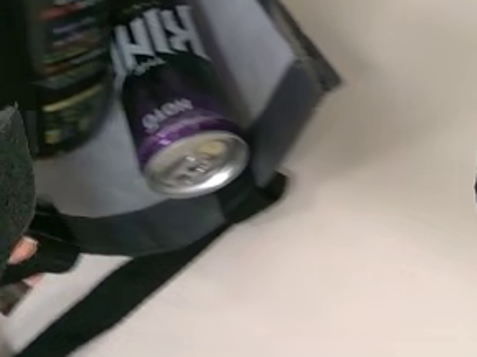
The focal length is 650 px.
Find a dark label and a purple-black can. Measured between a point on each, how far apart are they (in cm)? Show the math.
Dark label: at (38, 35), depth ≈ 30.5 cm
Purple-black can: at (192, 151), depth ≈ 31.7 cm
Difference across the image ≈ 9.0 cm
Depth difference = 31.7 − 30.5 = 1.2 cm
Distance = √(difference across the image² + depth difference²) = √(9.0² + 1.2²) = 9.1 cm
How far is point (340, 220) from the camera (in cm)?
35.1
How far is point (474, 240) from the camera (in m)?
0.338
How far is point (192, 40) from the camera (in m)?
0.352
